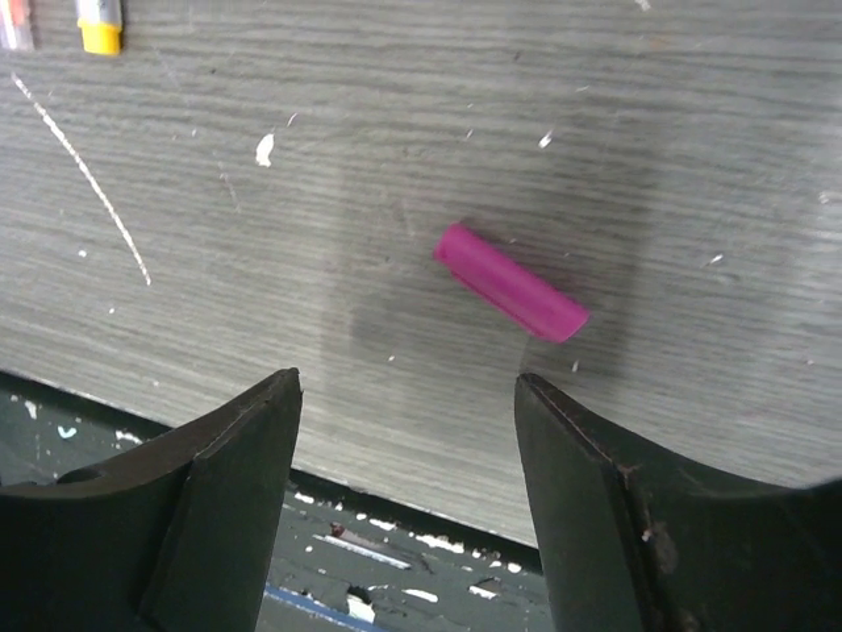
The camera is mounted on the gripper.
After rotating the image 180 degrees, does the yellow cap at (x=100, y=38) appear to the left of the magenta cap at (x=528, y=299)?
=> no
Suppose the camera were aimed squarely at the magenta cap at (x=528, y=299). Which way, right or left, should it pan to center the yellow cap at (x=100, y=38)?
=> left
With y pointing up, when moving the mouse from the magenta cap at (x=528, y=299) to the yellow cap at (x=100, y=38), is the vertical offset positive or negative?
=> positive
